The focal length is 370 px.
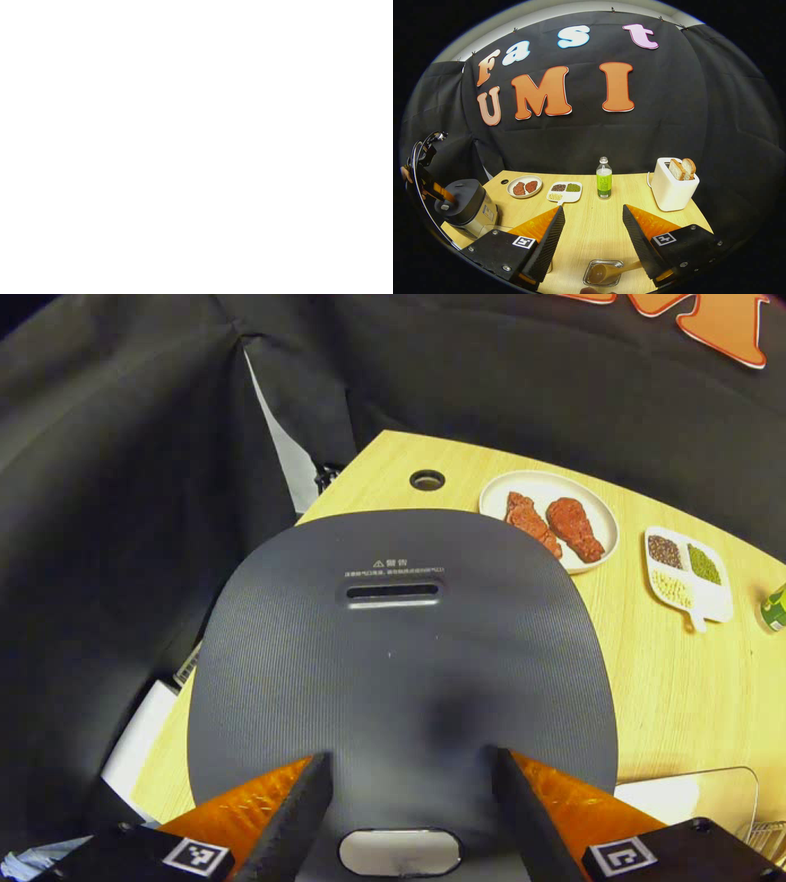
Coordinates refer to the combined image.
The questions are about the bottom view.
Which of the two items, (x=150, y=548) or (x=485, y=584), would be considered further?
(x=150, y=548)

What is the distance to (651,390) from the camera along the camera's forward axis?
0.387m

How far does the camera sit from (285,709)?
168 millimetres

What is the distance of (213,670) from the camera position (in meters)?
0.182

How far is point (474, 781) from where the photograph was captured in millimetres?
141

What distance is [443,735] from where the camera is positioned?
15.6 centimetres

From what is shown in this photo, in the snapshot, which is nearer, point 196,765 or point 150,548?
point 196,765

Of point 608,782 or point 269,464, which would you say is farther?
point 269,464

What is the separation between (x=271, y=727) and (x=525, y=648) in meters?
0.140

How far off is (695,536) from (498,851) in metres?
0.627

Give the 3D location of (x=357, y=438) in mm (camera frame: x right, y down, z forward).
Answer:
(-103, -492, 955)

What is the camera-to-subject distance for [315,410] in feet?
2.849

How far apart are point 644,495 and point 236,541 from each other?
1.068 m

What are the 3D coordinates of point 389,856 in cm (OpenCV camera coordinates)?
(-0.3, 13.9, 12.2)

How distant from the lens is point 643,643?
35.6cm

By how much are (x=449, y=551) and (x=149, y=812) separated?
446 millimetres

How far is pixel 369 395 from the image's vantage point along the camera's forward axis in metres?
0.729
